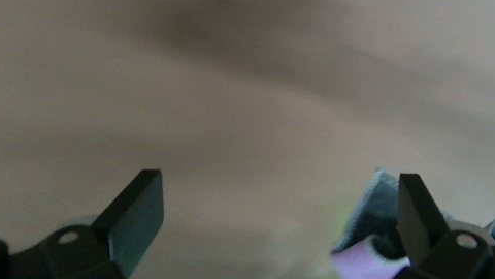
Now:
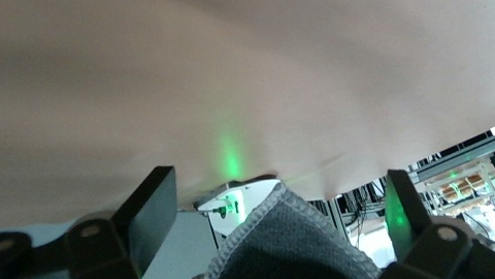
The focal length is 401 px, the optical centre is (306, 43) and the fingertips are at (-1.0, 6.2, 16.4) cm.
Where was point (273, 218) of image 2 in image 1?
[378, 192]
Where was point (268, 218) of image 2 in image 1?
[375, 193]
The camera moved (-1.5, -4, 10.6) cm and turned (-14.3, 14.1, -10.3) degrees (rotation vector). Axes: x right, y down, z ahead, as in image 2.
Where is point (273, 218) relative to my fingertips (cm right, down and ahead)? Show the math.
Same point in image 1: (378, 192)
Lens distortion: small
Corrected for the turn = (378, 192) rotated by (14.3, -14.1, 10.3) degrees = (260, 86)
Shift in y = 86 - 218 = -132 px
Pixels from centre = 86 - 43 = 43 px
Depth = (focal length * move down - pixels from centre * move ahead) / shift = (401 * (-4) - 43 * 10.6) / (-132) = (-1604 - 455.8) / (-132) = -2059.8 / (-132) = 15.6 cm
Right of the camera = (x - centre x) * depth / focal length = (273 - 306) * 15.6 / 401 = -1.3 cm
Down from the camera = (y - centre y) * depth / focal length = (218 - 43) * 15.6 / 401 = 6.8 cm
Offset = (right, down, depth) - fingertips = (-1.3, 6.8, 15.6) - (-1.0, 6.2, 16.4) = (-0.3, 0.6, -0.8) cm
Between the fingers? yes
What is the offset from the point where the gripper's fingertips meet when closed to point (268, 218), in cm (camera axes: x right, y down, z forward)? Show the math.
Same point in image 1: (375, 193)
Lens distortion: small
Corrected for the turn = (375, 193) rotated by (14.3, -14.1, 10.3) degrees = (257, 87)
Shift in y = 87 - 218 = -131 px
Pixels from centre = 87 - 43 = 44 px
Depth = (focal length * move down - pixels from centre * move ahead) / shift = (401 * (-4) - 44 * 10.6) / (-131) = (-1604 - 466.4) / (-131) = -2070.4 / (-131) = 15.8 cm
Right of the camera = (x - centre x) * depth / focal length = (268 - 306) * 15.8 / 401 = -1.5 cm
Down from the camera = (y - centre y) * depth / focal length = (218 - 43) * 15.8 / 401 = 6.9 cm
Offset = (right, down, depth) - fingertips = (-1.5, 6.9, 15.8) - (-1.0, 6.2, 16.4) = (-0.5, 0.7, -0.6) cm
Between the fingers? yes
